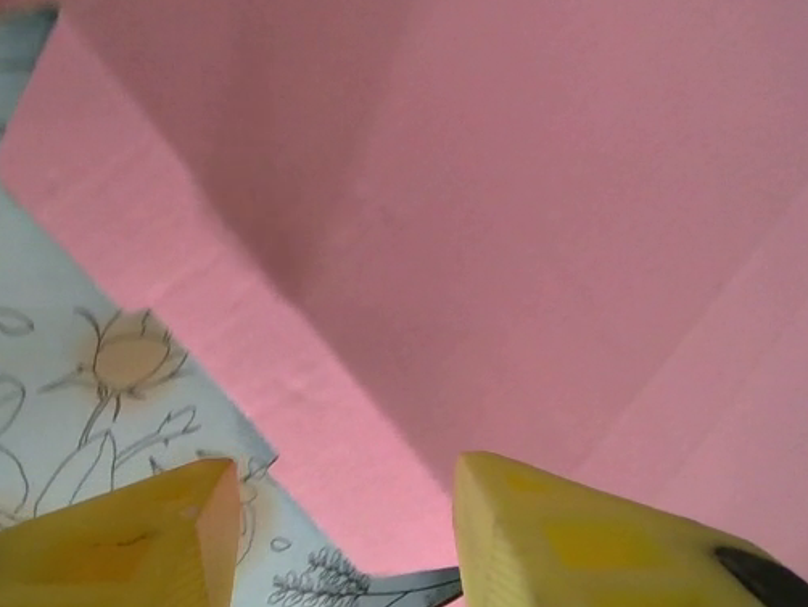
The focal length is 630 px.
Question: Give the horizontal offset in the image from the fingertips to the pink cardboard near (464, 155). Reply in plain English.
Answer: The left/right displacement of the pink cardboard relative to the tool tip is 27 mm right.

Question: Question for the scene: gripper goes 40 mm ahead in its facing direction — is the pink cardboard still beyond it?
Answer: Yes.

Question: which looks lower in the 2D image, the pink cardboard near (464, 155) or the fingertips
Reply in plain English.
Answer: In the 2D image, the fingertips appear lower than the pink cardboard near (464, 155).

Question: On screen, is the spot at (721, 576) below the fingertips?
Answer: Yes.

